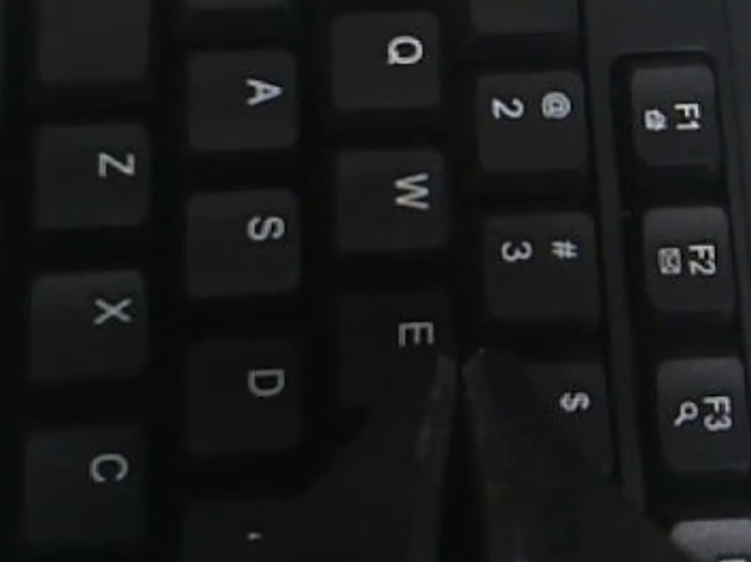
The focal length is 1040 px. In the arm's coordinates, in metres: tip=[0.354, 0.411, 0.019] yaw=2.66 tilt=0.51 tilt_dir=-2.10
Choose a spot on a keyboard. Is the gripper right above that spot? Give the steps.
Keyboard: pixel (198, 111)
Going straight down, the gripper lands at: (452, 475)
Offset right in the image ≈ -0.034 m
Offset up in the image ≈ 0.045 m
Image right, in the arm's axes = (cos(yaw), sin(yaw)) = (cos(2.66), sin(2.66)) = (-0.886, 0.463)
Image up, in the arm's axes = (-sin(yaw), cos(yaw)) = (-0.463, -0.886)
Move = offset right · image right + offset up · image up = -0.034 · (-0.886, 0.463) + 0.045 · (-0.463, -0.886) = (0.009, -0.056) m
Target = tip + move = (0.354, 0.411) + (0.009, -0.056) = (0.363, 0.355) m
Distance to move = √(0.009² + (-0.056)²) = 0.057 m
Lined up (within 0.02 m)? 0.057 ≥ 0.02, so no
